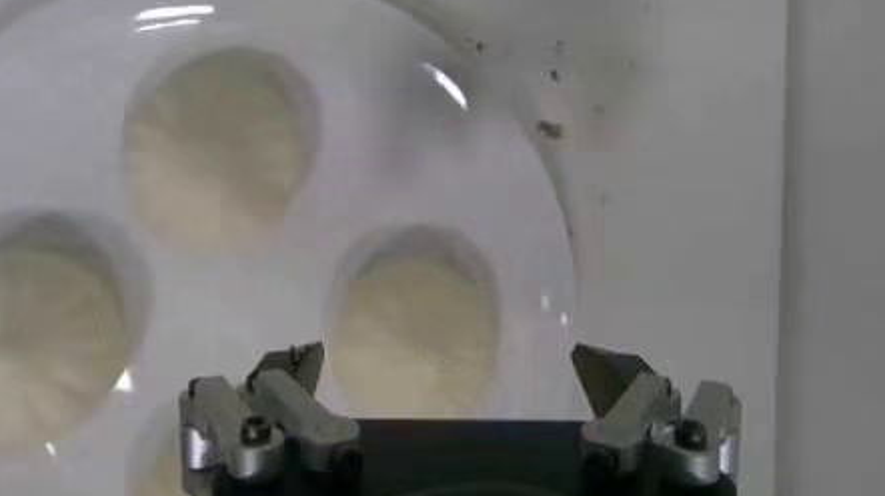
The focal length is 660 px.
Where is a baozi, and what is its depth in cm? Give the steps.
Location: (413, 323)
Edges: (337, 334), (497, 334)
Size in the image = 497 − 337 = 160 px
Physical size ≈ 8.1 cm
Depth = focal length × physical size ÷ size in the image = 660 × 8.1 ÷ 160 = 33.4 cm
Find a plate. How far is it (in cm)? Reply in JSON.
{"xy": [13, 91], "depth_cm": 27.8}
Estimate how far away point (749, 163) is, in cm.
37.9
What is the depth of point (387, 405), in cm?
32.4
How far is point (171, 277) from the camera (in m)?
0.303
